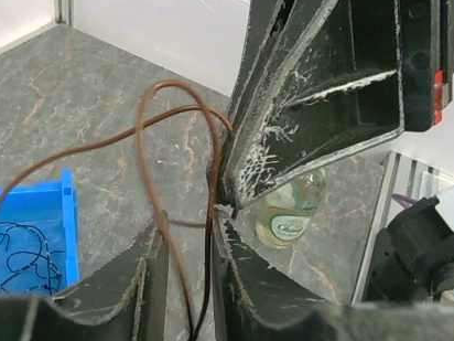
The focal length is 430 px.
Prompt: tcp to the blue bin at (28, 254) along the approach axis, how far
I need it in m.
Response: 0.167 meters

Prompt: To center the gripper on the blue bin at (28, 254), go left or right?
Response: Left

